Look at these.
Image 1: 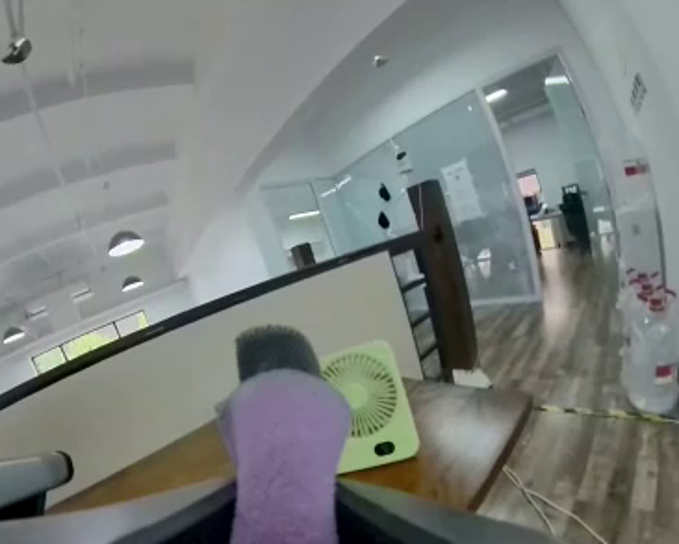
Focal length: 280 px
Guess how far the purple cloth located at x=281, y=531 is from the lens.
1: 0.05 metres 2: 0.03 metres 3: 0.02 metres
1
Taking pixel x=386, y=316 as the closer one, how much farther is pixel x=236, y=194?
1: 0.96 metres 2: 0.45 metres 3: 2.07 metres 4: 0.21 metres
3
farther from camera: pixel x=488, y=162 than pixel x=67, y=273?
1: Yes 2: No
2
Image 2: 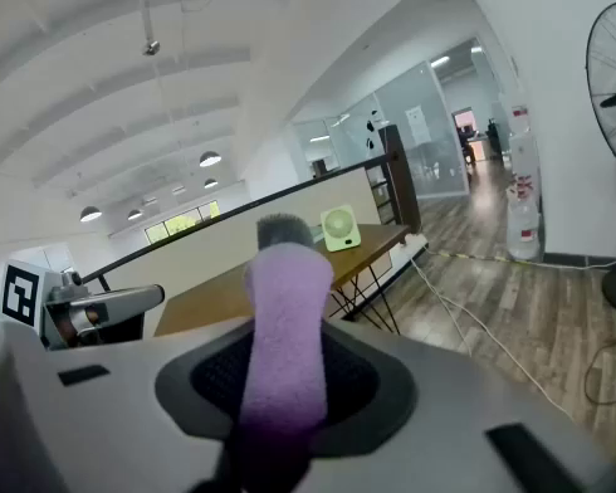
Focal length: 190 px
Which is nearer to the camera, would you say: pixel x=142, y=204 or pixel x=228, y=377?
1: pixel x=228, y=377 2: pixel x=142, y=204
1
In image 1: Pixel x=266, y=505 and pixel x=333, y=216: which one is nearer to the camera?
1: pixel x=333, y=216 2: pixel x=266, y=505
2
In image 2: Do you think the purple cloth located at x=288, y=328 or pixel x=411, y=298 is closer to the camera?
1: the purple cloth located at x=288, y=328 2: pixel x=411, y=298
1
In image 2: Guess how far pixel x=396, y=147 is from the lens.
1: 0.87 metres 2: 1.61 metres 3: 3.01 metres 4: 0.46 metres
2
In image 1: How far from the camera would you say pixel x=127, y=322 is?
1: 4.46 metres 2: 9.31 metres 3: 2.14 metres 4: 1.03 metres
1
